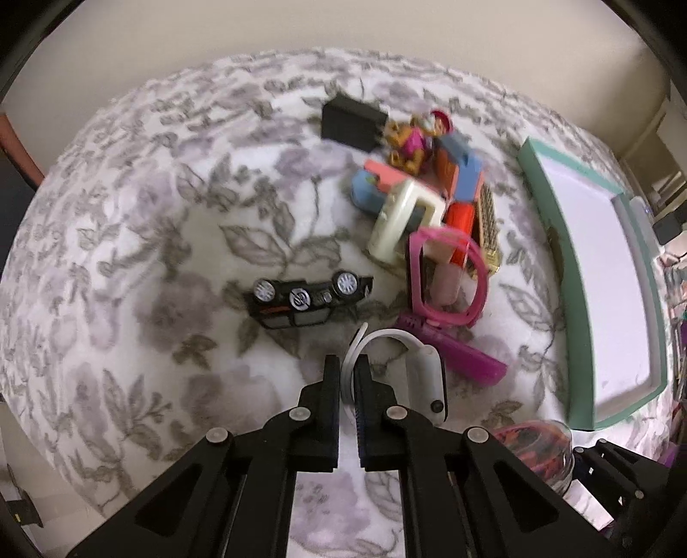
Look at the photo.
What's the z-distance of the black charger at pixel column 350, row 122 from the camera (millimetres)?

~184 millimetres

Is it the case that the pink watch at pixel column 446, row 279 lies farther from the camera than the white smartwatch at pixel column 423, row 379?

yes

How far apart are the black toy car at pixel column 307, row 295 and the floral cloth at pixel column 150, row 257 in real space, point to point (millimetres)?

~145 millimetres

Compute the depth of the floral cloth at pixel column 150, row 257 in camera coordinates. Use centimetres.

~17.1 centimetres

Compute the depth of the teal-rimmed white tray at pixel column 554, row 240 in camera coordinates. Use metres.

~0.178 metres

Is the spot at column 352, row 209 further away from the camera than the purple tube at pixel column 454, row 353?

yes

